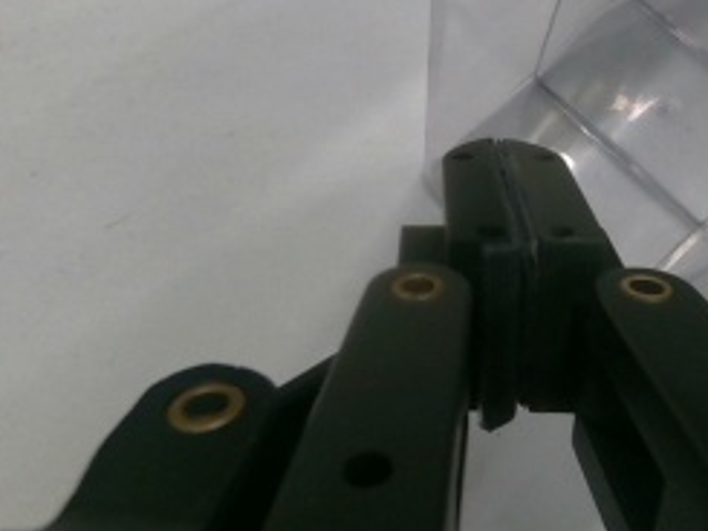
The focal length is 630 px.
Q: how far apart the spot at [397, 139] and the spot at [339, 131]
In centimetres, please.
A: 1.4 cm
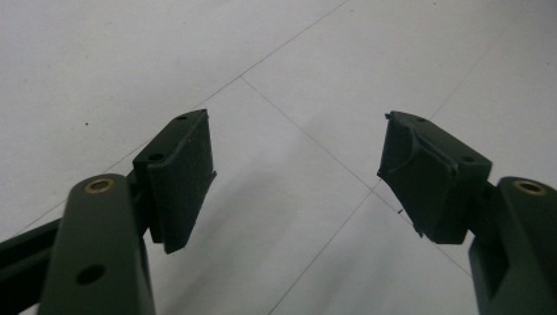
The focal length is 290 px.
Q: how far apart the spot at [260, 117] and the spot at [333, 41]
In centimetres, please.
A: 7.2 cm
